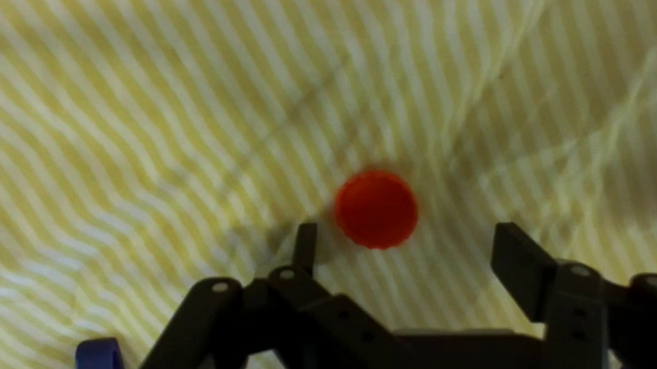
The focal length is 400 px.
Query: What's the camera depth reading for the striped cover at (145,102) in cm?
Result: 13.4
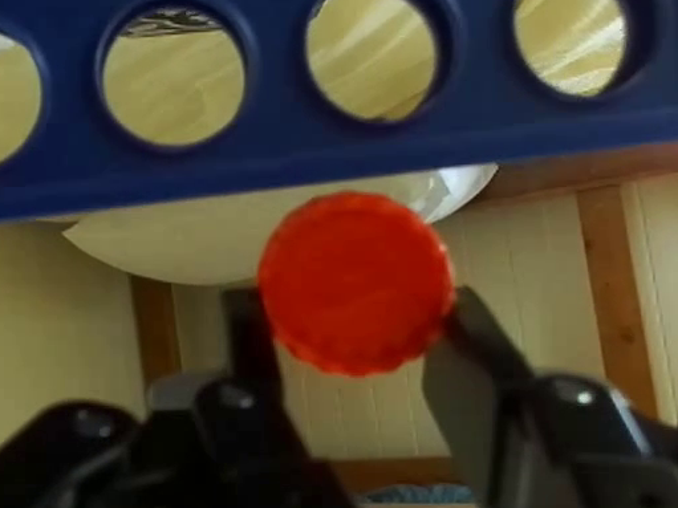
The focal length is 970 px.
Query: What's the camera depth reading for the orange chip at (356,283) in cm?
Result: 15.8
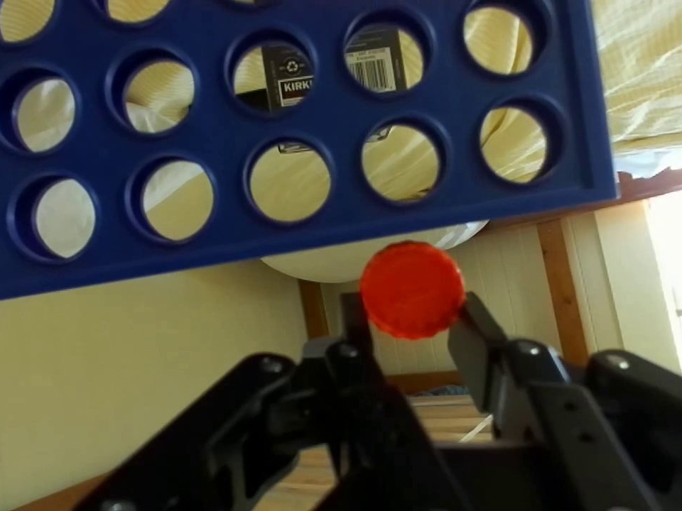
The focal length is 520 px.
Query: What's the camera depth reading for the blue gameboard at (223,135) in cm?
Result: 15.3
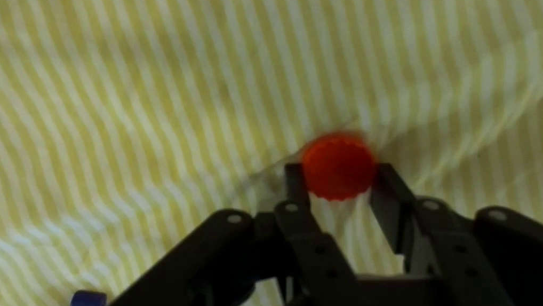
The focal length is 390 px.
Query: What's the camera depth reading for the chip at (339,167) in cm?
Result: 16.2
